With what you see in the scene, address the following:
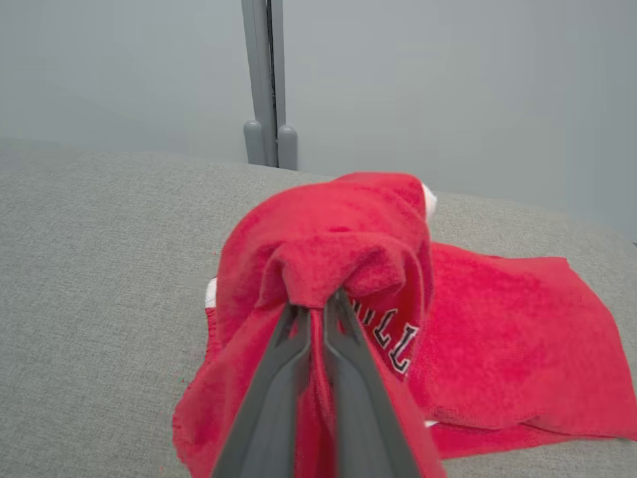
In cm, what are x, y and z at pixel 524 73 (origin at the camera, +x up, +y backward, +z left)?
(27.2, -55.5, -33.8)

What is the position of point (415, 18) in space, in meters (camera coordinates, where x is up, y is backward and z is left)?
(0.335, -0.521, -0.148)

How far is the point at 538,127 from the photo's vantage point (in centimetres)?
61.5

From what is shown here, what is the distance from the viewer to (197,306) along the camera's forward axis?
0.786ft

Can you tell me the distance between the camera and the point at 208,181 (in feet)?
1.158

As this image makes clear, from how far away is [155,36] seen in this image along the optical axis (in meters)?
0.590

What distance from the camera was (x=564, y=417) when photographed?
0.633 feet

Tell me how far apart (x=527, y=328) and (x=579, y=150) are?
1.947 ft

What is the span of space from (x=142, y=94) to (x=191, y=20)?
196 millimetres

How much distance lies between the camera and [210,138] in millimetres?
732

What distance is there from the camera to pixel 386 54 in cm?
56.4

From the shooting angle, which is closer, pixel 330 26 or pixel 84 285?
pixel 84 285

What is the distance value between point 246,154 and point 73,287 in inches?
21.97

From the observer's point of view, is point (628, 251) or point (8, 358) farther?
point (628, 251)

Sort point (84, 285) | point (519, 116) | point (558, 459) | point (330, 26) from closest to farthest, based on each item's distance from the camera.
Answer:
1. point (558, 459)
2. point (84, 285)
3. point (330, 26)
4. point (519, 116)

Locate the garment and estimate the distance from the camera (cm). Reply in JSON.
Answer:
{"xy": [483, 344], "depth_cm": 20.6}

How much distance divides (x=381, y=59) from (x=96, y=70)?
0.551 metres

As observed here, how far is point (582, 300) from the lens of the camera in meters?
0.247
